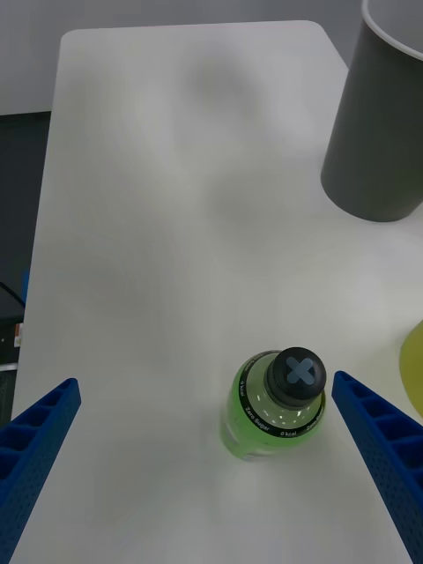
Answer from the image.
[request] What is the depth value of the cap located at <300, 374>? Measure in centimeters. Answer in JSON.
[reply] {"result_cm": 18.4}
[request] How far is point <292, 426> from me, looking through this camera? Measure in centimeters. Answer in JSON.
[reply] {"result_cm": 20.7}
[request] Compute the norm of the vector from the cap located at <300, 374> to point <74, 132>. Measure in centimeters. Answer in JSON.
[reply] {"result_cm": 58.2}
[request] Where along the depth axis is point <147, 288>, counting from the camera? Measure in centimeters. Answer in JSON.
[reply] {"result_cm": 44.3}
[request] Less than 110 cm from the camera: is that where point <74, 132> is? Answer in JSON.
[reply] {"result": true}
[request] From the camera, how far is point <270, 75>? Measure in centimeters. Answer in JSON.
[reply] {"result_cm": 70.6}
